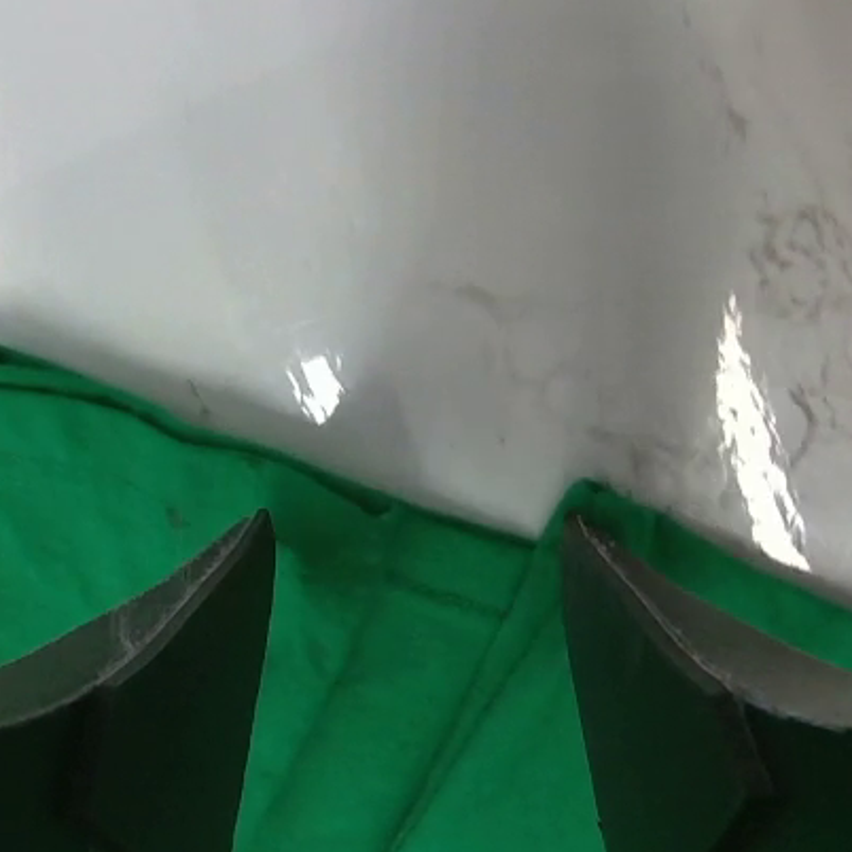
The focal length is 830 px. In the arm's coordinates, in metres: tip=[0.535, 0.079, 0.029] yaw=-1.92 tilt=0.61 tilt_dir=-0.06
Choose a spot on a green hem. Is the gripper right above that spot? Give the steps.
Green hem: at (388, 719)
Where the gripper would land: (425, 515)
Error right in the picture: about -0.008 m
Error up in the picture: about -0.049 m
Picture right, in the arm's axes = (cos(yaw), sin(yaw)) = (cos(-1.92), sin(-1.92)) = (-0.342, -0.940)
Picture up, in the arm's axes = (-sin(yaw), cos(yaw)) = (0.940, -0.342)
Move = error right * picture right + error up * picture up = -0.008 * (-0.342, -0.940) + (-0.049) * (0.940, -0.342) = (-0.043, 0.024) m
Target = tip + move = (0.535, 0.079) + (-0.043, 0.024) = (0.492, 0.103) m
Length of the move = sqrt((-0.043)^2 + 0.024^2) = 0.049 m
Lined up (within 0.02 m)? 0.049 >= 0.02, so no
